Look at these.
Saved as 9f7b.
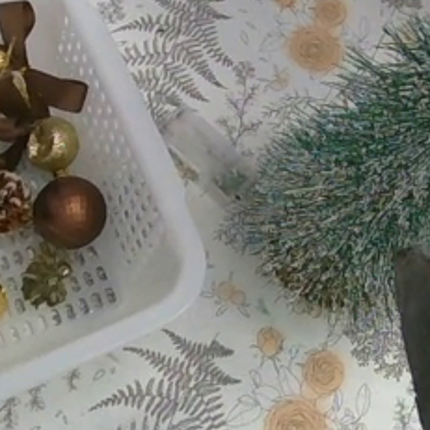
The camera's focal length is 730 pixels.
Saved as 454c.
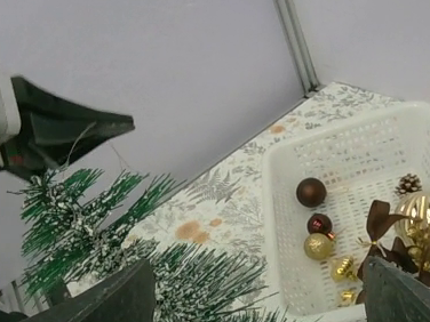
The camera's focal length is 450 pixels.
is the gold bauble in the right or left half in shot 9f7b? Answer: left
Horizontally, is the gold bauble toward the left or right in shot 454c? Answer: right
